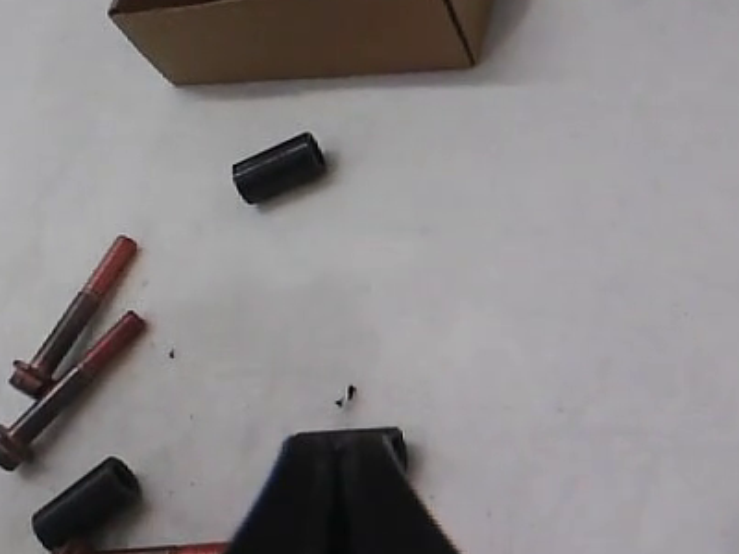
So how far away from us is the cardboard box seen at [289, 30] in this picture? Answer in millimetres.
343 mm

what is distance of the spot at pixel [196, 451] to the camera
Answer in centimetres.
30.7 cm

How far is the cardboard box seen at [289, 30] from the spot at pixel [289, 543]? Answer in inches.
11.1 in

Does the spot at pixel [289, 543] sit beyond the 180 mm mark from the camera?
nope

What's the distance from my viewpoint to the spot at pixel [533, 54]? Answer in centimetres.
33.4 cm

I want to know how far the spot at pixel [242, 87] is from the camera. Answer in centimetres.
38.2 cm

